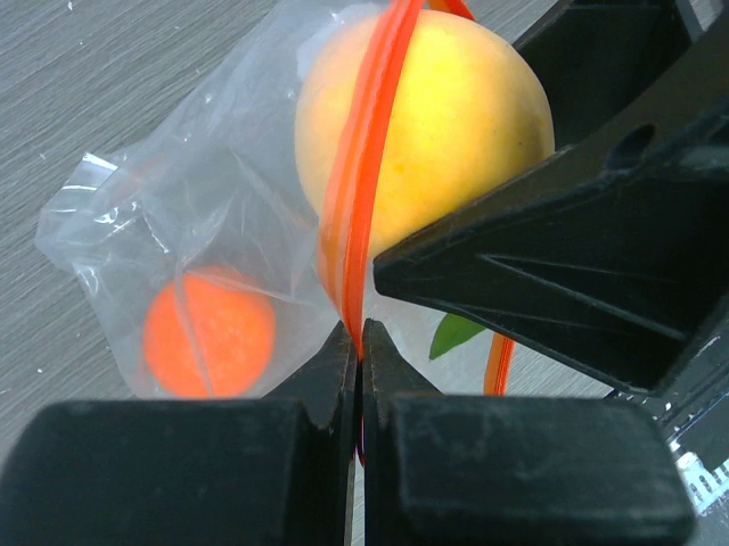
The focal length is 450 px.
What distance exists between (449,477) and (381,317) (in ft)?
1.036

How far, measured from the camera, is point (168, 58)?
1.083 ft

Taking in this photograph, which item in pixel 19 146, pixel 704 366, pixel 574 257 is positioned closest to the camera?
pixel 574 257

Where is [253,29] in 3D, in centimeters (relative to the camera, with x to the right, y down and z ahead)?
(-8.5, -18.7, 33.7)

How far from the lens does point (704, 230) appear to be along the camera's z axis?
0.269ft

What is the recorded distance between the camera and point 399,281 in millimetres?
128

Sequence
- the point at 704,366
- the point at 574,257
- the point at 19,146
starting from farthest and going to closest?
the point at 704,366 > the point at 19,146 > the point at 574,257

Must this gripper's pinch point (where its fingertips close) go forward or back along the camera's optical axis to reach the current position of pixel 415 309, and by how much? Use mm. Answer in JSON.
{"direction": "forward", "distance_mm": 200}

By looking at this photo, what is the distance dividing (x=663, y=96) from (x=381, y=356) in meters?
0.075

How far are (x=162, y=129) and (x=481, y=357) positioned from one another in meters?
0.301

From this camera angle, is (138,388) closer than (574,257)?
No

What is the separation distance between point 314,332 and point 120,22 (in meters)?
0.272

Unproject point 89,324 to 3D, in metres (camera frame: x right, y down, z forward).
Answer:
(-0.201, 0.037, 0.323)

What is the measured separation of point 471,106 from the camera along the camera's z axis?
120 millimetres

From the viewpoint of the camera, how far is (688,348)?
3.73 inches

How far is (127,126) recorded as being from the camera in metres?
0.327

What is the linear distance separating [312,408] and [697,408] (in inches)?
16.88

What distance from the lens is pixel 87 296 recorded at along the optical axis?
0.322 metres

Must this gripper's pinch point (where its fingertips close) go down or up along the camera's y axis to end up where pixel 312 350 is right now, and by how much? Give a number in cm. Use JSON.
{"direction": "down", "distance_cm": 4.1}

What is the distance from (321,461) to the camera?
0.159 feet

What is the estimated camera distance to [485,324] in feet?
0.417

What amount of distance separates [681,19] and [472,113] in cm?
7.6

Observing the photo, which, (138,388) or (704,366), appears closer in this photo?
(138,388)

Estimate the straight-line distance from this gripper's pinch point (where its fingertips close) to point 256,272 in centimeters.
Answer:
19.8

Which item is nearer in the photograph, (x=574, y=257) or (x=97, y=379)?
(x=574, y=257)

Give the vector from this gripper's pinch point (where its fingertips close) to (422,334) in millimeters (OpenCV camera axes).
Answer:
(47, 30, 201)

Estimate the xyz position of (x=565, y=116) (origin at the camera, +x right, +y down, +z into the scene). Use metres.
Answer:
(0.076, -0.060, 0.168)
